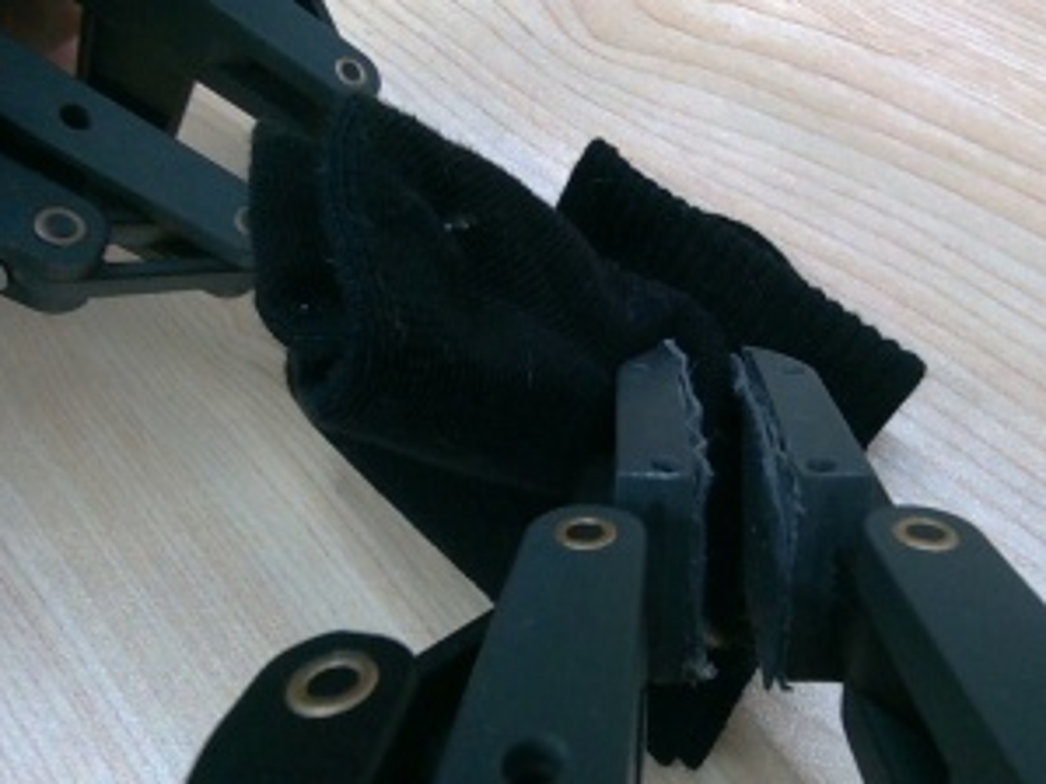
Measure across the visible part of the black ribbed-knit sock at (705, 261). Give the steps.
Real size ≈ 6.6 cm
Edge pixels: (578, 168), (900, 403)
Apparent size = sqrt((900 - 578)^2 + (403 - 168)^2) = 399 px
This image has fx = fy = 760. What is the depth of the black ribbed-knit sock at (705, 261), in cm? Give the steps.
Distance from the camera = focal length * real size / apparent size = 760 * 6.6 / 399 = 12.6 cm
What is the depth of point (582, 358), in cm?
9.7
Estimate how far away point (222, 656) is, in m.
0.134
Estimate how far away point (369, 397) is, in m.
0.086
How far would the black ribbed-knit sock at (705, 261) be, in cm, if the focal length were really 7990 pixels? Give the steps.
Distance from the camera = focal length * real size / apparent size = 7990 * 6.6 / 399 = 132.2 cm
